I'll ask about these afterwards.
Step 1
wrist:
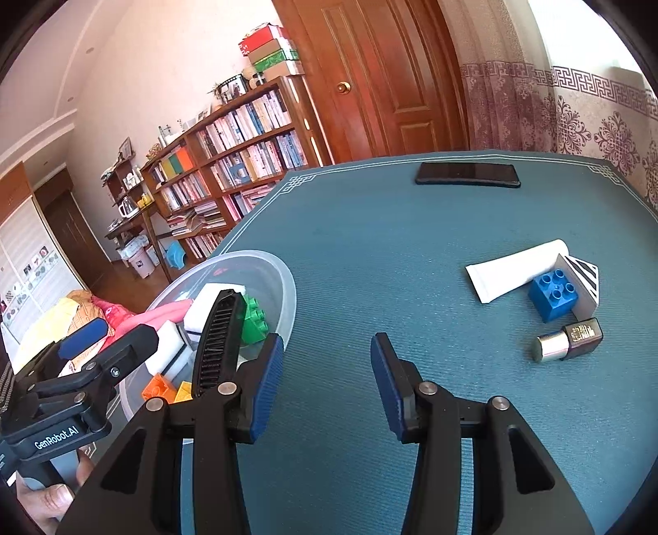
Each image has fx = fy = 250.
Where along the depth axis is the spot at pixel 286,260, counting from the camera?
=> 0.305 meters
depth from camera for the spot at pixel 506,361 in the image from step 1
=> 0.130 meters
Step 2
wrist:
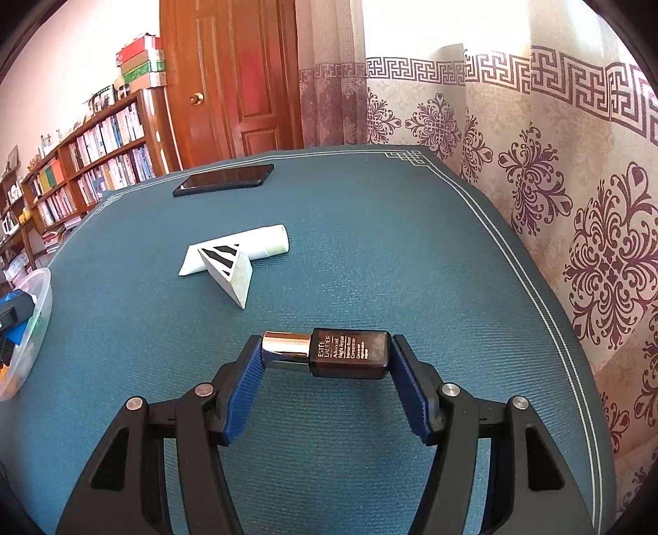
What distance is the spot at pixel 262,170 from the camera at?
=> 0.363 meters
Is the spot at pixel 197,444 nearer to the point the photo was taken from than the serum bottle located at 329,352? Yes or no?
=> yes
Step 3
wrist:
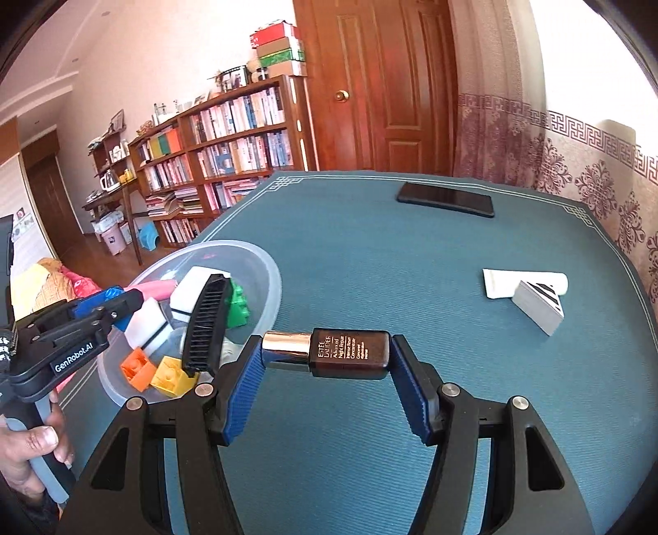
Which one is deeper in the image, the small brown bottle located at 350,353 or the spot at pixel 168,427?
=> the small brown bottle located at 350,353
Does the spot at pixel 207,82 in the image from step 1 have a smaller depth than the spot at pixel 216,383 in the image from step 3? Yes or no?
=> no
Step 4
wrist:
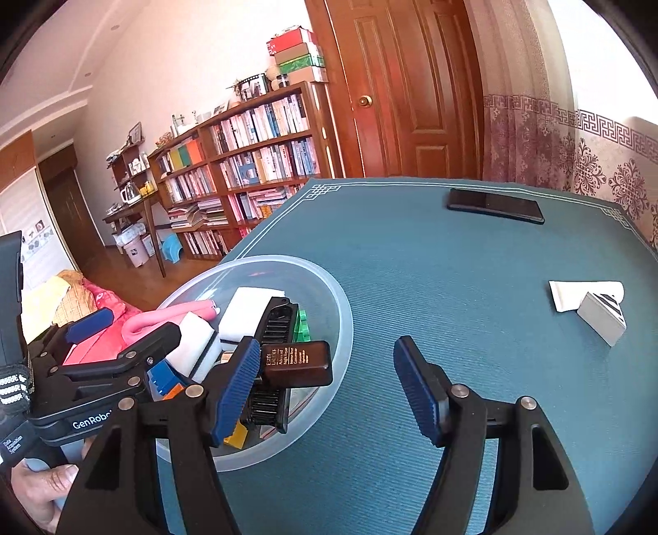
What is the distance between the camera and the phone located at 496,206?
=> 0.314 meters
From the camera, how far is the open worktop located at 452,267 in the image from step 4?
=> 0.247 meters
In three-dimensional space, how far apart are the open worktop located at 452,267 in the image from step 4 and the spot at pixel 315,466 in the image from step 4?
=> 0.228 meters
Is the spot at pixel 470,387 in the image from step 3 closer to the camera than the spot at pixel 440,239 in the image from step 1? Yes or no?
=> yes
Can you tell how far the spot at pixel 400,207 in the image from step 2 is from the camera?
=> 0.264 meters
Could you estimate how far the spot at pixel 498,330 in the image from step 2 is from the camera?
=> 0.142 meters
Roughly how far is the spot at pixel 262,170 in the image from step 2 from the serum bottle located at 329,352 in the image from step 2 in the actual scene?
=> 0.338 meters
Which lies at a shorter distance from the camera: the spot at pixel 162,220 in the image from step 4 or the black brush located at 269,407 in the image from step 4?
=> the black brush located at 269,407 in the image from step 4
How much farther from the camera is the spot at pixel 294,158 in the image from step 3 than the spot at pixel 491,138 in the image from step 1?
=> 0.601 meters
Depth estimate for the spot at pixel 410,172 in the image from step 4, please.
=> 1.206 meters
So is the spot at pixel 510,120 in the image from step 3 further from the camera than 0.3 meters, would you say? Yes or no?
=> yes
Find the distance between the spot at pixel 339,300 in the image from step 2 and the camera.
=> 0.174 meters
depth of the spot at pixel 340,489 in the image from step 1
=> 0.110 meters
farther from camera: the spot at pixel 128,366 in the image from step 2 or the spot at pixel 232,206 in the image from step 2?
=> the spot at pixel 232,206 in the image from step 2
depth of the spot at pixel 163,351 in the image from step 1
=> 0.210 meters
